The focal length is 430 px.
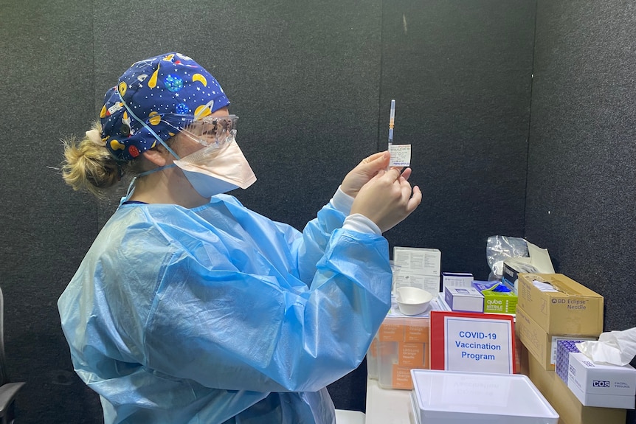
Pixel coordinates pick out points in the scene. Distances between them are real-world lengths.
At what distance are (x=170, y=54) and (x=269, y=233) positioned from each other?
469mm

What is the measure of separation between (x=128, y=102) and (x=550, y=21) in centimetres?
154

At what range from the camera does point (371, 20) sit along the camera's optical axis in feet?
5.90

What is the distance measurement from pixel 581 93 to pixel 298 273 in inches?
41.1

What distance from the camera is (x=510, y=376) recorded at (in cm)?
115

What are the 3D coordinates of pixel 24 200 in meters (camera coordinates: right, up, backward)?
(-1.33, 0.05, -1.92)

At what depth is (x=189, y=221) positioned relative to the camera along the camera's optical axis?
83 cm

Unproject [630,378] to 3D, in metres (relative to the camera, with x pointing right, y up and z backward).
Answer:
(0.66, -0.35, -0.89)

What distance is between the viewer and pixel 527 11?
67.7 inches

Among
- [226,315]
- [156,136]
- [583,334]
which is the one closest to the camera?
[226,315]

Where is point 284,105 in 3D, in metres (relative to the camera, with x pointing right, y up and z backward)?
(-0.15, 0.47, -1.87)

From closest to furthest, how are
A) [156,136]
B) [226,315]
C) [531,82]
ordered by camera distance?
[226,315]
[156,136]
[531,82]

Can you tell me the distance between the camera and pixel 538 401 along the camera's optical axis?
1.02m

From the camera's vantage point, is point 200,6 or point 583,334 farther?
point 200,6

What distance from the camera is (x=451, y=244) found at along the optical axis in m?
1.85

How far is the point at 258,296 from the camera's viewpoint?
73 centimetres

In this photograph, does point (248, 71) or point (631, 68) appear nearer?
point (631, 68)

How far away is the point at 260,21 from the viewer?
1836 millimetres

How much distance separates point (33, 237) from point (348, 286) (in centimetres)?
179

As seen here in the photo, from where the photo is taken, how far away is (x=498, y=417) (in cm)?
95

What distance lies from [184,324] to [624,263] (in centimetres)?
103

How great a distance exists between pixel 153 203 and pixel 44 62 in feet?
4.92

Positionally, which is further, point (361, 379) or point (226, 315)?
point (361, 379)
